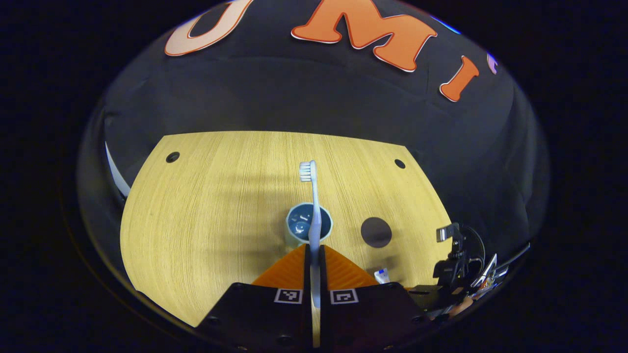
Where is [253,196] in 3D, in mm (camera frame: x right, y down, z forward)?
(-152, 54, 368)

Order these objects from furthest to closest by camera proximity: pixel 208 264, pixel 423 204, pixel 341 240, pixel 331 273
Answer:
pixel 423 204 > pixel 341 240 > pixel 208 264 > pixel 331 273

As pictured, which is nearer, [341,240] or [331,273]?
[331,273]

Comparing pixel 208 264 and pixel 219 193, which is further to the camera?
pixel 219 193

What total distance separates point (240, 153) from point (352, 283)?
0.478 meters

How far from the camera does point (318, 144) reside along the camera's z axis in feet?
1.792

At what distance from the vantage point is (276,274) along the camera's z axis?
3.41 inches

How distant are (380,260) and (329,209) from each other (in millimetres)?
215

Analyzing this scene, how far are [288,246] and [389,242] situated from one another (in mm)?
276

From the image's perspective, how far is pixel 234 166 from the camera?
0.410m

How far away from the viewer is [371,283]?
7.2 centimetres

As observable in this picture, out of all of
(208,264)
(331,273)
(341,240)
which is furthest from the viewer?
(341,240)

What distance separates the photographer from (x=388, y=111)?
0.481 metres

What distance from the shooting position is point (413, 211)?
454mm

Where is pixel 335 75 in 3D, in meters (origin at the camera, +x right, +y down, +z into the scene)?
(0.063, -0.335, 0.355)

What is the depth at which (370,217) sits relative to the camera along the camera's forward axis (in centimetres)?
40.2

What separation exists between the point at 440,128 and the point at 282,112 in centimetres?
73.4

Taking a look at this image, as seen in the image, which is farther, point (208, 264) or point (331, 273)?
point (208, 264)

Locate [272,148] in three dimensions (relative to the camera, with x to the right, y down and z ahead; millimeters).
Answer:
(-136, -108, 486)

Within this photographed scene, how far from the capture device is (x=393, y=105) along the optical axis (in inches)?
18.01

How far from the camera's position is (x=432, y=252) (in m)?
0.363

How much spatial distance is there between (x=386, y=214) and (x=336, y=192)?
0.174m

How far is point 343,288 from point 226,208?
0.346m
